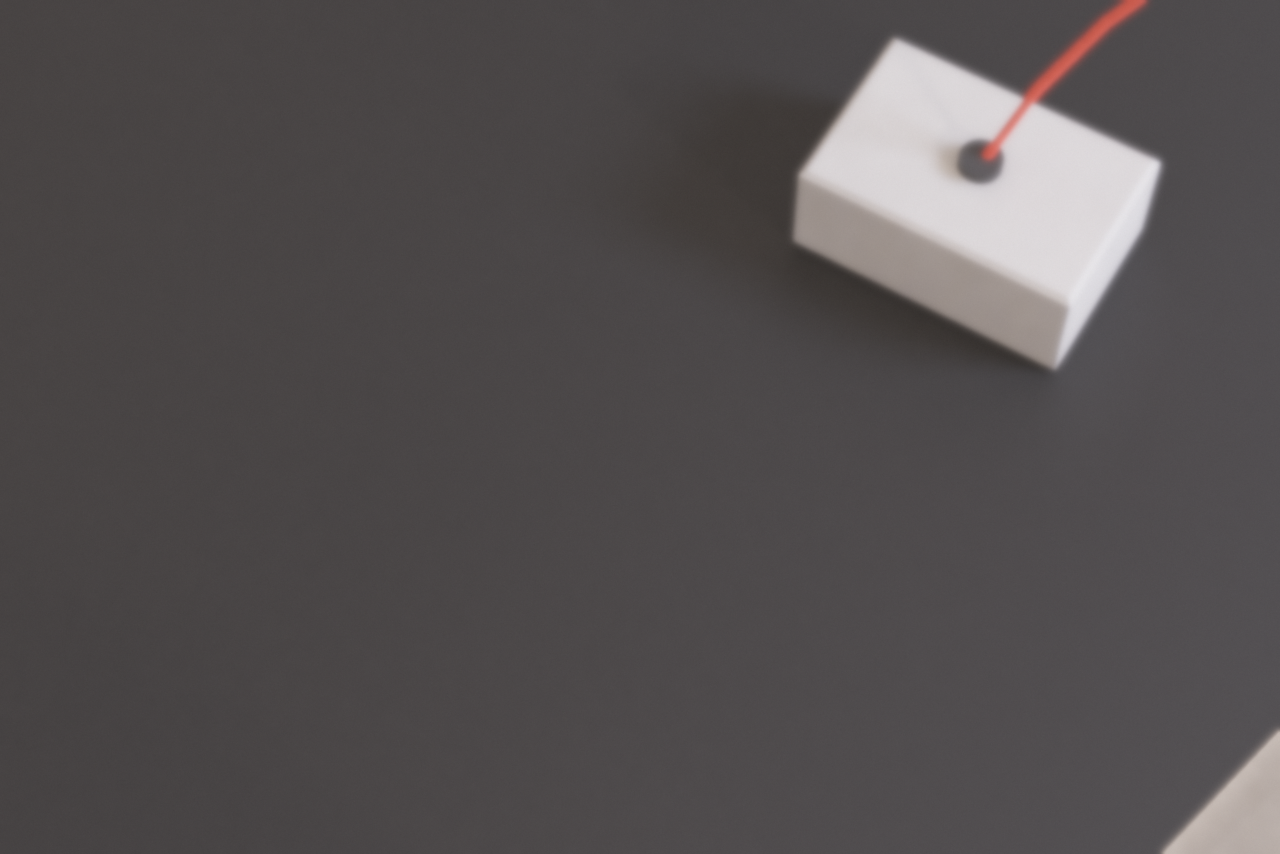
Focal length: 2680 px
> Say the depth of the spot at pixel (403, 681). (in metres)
0.875
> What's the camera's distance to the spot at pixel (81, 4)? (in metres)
1.011
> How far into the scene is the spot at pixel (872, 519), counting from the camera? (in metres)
0.903
